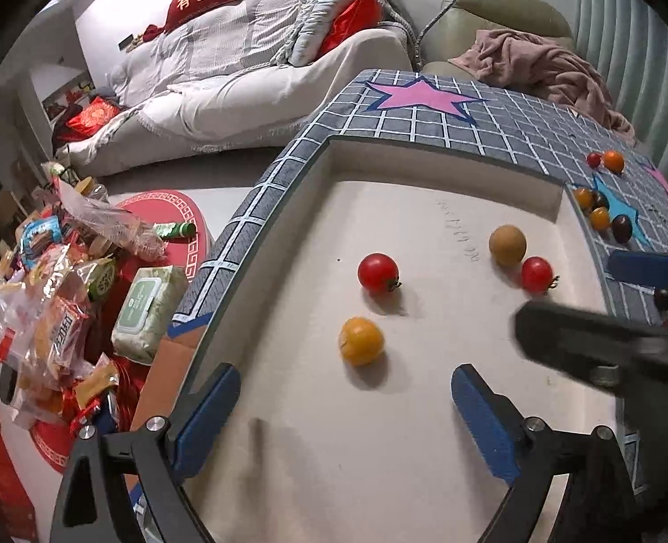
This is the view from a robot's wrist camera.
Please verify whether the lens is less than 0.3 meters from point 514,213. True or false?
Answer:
True
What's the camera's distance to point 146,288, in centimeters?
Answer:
About 35.9 centimeters
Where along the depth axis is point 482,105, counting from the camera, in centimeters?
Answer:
About 34.4 centimeters
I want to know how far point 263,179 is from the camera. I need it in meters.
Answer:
About 0.231 meters
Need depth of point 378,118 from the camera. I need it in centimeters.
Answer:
About 30.6 centimeters
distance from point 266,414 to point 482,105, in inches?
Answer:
About 19.5 inches
